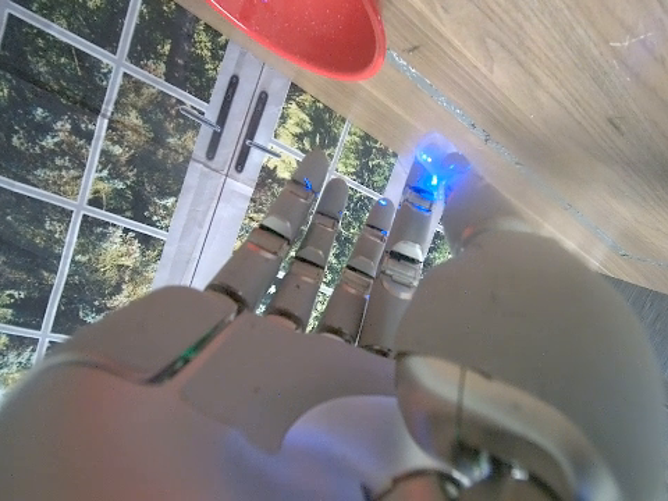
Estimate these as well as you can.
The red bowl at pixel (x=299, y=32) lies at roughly 25.4 centimetres from the camera.
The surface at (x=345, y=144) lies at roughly 56.7 centimetres from the camera.
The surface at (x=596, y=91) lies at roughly 20.5 centimetres from the camera.
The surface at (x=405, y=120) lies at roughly 42.4 centimetres from the camera.
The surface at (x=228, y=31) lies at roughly 45.3 centimetres from the camera.
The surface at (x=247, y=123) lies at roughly 51.3 centimetres from the camera.
